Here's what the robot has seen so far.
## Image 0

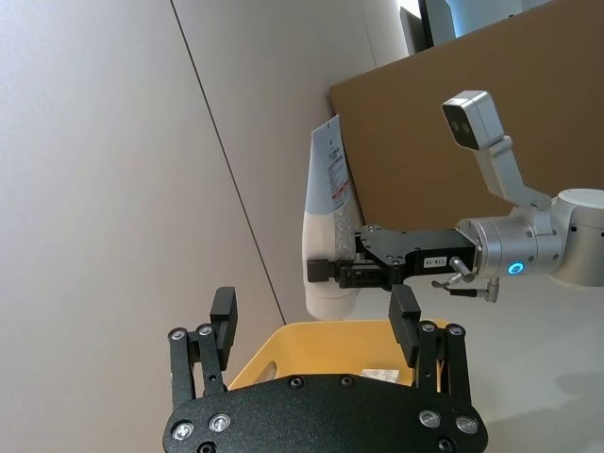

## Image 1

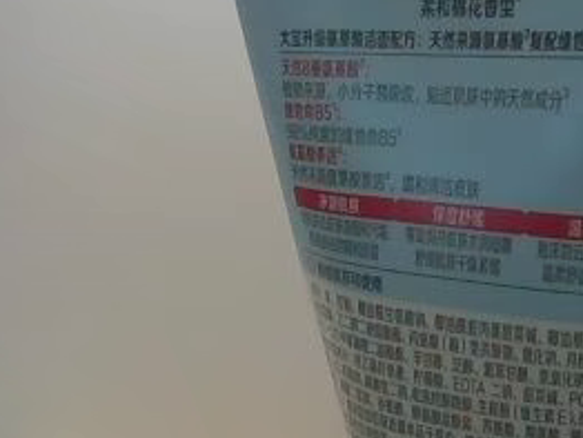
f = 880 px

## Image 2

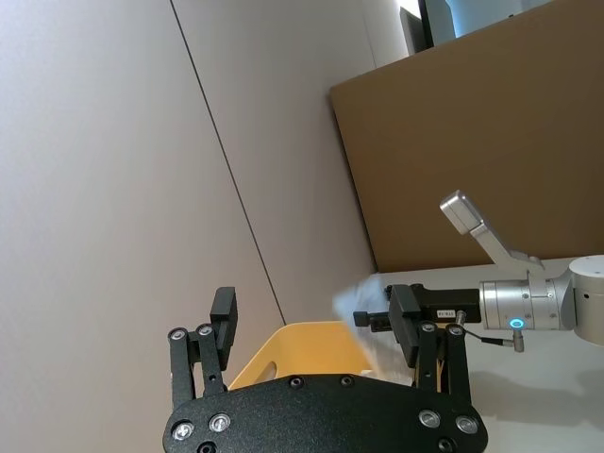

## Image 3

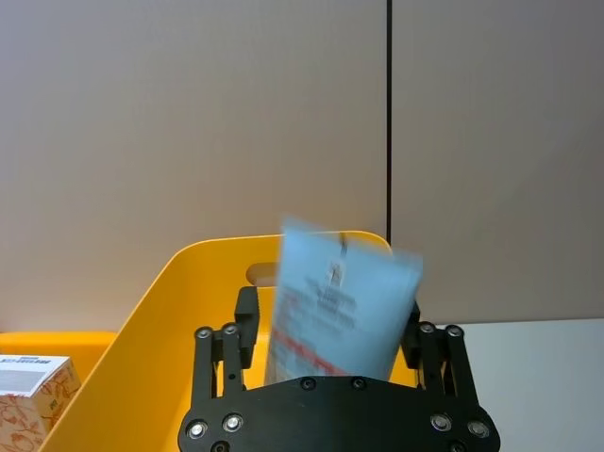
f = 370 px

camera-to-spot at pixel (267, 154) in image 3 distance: 331mm.
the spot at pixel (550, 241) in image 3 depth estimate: 353mm.
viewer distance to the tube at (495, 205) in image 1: 101mm.
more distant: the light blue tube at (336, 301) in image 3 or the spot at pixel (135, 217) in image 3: The spot at pixel (135, 217) in image 3.
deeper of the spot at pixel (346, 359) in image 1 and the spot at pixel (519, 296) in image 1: The spot at pixel (346, 359) in image 1.
